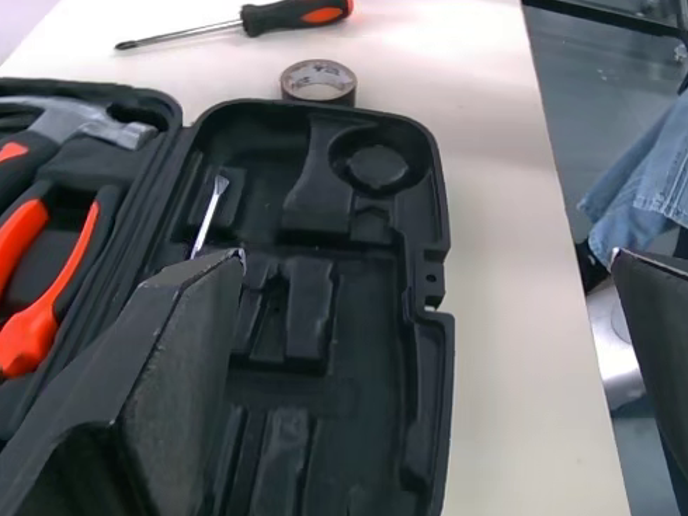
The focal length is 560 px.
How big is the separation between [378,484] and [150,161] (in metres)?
0.194

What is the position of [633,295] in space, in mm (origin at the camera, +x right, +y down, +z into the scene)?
(50, 6, 92)

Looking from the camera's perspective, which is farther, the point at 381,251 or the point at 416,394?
the point at 381,251

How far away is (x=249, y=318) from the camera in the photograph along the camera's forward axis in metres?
0.246

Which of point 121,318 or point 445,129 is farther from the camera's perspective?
point 445,129

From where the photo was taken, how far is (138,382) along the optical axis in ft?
0.211

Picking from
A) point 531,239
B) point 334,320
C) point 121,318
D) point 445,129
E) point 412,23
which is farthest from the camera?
point 412,23

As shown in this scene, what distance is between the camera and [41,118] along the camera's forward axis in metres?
0.318

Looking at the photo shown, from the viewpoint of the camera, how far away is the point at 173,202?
28.1 cm

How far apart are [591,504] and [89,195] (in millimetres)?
273

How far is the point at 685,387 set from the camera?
0.255ft

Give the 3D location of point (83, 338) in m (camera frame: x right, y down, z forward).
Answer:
(-0.104, 0.032, 0.230)

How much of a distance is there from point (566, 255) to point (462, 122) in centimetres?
12.5

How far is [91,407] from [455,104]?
0.366 metres

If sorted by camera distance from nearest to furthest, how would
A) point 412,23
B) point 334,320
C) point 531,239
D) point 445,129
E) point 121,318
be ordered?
point 121,318, point 334,320, point 531,239, point 445,129, point 412,23

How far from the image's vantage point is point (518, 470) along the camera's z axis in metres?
0.226

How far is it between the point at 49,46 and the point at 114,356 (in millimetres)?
433

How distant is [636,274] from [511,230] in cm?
22.7

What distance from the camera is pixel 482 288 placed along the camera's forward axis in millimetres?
285

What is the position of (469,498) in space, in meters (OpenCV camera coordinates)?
(0.050, 0.096, 0.219)

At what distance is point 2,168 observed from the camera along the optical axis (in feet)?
0.948

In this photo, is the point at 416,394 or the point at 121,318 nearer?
the point at 121,318

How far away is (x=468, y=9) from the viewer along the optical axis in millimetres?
483
